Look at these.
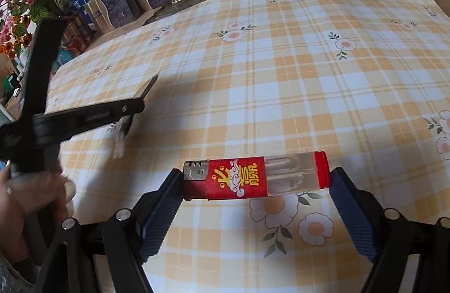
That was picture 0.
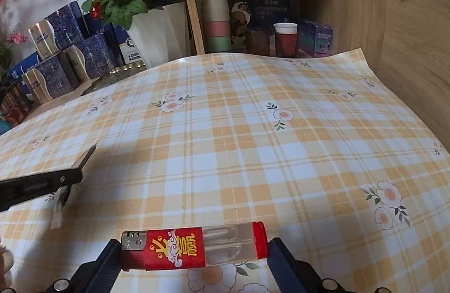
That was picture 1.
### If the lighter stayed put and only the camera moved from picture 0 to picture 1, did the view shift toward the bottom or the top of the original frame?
the top

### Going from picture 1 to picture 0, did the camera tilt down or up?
down

